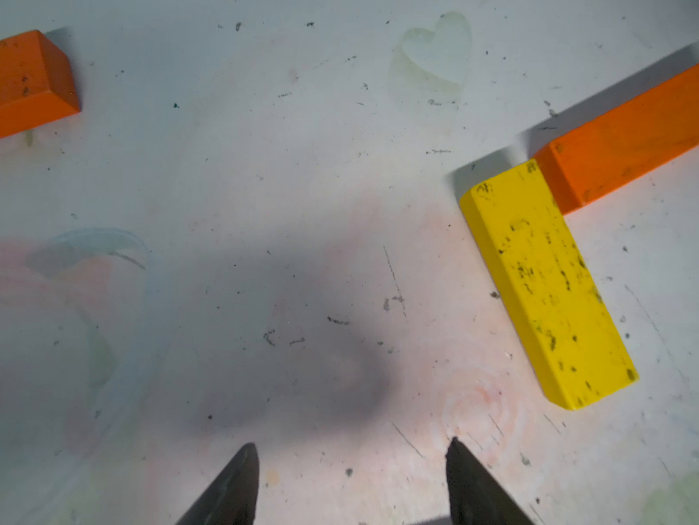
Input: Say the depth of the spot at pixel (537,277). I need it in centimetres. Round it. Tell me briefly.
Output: 12 cm.
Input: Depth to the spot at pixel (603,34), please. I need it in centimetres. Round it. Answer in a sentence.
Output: I'd say 14 cm.
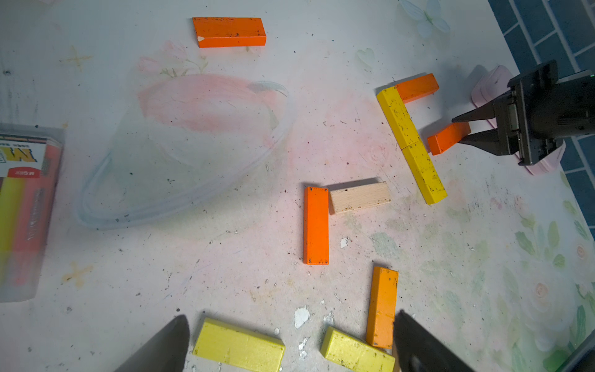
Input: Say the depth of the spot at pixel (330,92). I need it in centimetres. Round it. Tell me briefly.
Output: 31 cm.
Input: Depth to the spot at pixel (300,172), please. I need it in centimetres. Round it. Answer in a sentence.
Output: I'd say 27 cm.
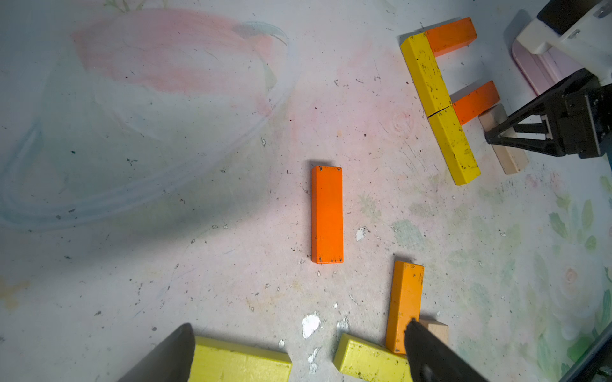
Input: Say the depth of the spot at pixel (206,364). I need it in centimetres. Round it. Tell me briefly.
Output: 17 cm.
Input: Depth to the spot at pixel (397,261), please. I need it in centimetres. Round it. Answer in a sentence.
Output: I'd say 24 cm.
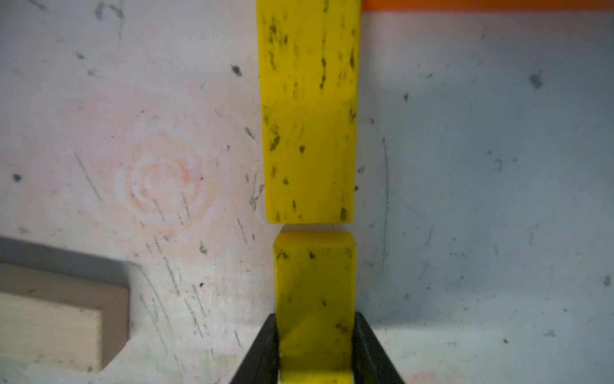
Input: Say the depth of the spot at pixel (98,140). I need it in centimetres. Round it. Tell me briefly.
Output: 8 cm.
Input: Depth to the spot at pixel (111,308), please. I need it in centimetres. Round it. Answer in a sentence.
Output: I'd say 9 cm.
